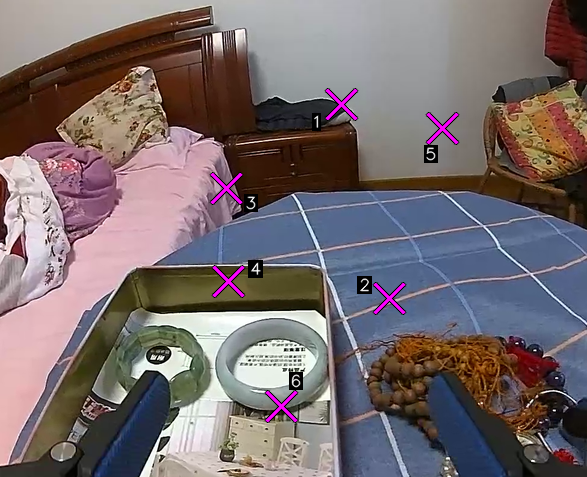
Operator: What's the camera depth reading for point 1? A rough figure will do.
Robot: About 1.8 m.
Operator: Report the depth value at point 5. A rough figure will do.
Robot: About 1.8 m.
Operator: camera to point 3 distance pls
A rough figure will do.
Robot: About 1.3 m.
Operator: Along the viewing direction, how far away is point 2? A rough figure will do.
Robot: About 0.3 m.
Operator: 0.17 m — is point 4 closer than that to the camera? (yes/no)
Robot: No.
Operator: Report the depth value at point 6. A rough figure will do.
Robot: About 0.2 m.
